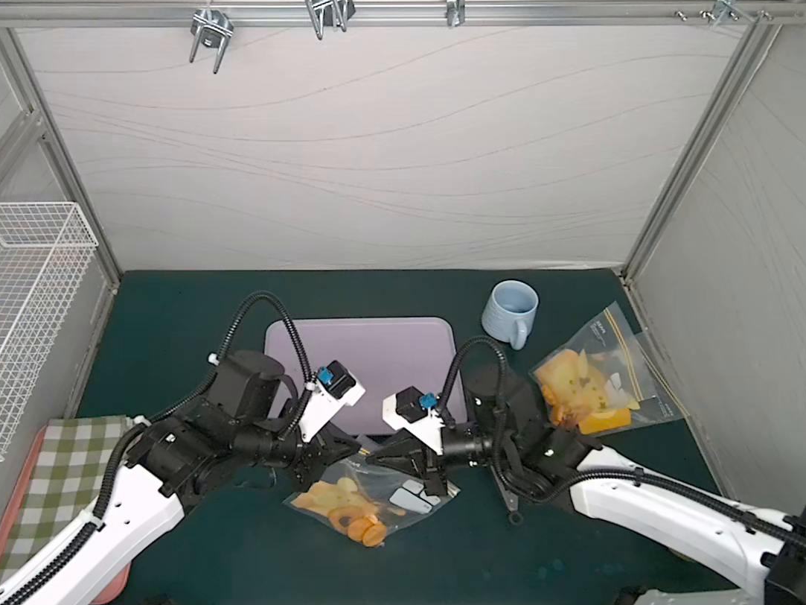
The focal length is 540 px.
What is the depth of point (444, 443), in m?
0.671
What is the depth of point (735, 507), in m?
0.485
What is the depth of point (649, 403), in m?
0.986
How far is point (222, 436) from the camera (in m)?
0.553
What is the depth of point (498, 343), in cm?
112.6
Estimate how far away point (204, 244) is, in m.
1.217
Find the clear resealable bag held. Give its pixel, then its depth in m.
(630, 388), 0.853 m
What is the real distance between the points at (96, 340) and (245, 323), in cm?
74.8
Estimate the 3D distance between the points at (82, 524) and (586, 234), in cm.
109.3
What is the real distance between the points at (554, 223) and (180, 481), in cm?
94.2
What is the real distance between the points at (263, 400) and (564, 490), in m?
0.331
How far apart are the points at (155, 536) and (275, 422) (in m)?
0.178
